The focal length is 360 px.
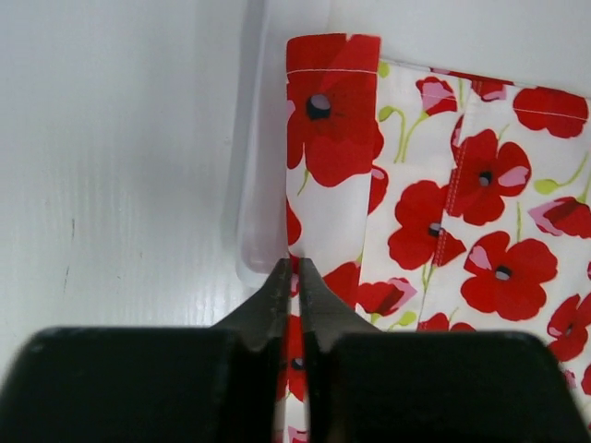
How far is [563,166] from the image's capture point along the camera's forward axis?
228 mm

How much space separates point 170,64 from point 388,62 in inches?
4.35

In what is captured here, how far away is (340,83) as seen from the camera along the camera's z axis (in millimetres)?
146

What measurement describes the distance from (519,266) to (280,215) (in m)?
0.17

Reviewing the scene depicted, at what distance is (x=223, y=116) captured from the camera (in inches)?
6.87

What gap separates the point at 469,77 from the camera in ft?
0.67

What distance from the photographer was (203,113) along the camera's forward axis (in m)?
0.17

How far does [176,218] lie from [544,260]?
234 mm

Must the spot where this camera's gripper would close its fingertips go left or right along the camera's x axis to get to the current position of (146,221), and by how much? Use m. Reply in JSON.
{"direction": "left", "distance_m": 0.075}

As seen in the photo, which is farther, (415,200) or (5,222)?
(415,200)

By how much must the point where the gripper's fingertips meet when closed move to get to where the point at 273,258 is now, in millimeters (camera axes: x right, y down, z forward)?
(-11, 2, 36)

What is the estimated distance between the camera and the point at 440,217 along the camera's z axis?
0.714 feet

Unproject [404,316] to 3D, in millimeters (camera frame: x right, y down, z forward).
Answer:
(67, 60, 225)

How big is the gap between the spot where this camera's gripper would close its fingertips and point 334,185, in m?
0.04

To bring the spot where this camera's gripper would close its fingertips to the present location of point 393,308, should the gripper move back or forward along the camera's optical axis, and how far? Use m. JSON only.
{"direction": "forward", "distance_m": 0.073}

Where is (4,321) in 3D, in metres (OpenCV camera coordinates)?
(-0.145, 0.050, 0.175)

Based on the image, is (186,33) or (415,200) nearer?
(186,33)

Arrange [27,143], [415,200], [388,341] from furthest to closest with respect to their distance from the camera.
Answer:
[415,200] > [27,143] > [388,341]

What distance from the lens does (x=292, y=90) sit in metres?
0.15

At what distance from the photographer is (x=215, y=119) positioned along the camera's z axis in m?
0.17

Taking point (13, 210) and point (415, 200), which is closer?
point (13, 210)

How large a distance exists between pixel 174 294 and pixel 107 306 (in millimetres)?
34

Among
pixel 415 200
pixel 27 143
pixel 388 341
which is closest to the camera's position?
pixel 388 341

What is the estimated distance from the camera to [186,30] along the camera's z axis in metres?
0.16

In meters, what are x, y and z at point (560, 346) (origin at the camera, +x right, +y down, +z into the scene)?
(0.189, 0.091, 0.257)

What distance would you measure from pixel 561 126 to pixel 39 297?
12.26 inches

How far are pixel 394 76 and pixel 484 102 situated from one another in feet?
0.20
